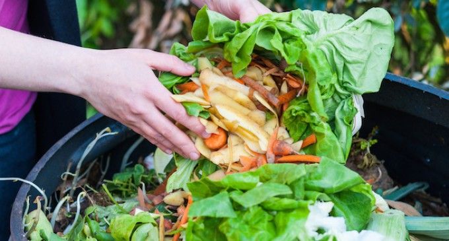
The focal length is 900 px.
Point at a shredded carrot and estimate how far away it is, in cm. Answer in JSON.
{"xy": [298, 158], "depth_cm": 130.1}
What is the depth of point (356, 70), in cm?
132.4
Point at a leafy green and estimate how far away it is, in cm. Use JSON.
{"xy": [315, 61], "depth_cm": 127.8}
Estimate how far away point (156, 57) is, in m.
1.30
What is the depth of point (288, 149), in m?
1.30
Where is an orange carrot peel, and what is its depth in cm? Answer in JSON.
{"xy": [270, 146], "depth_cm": 130.2}
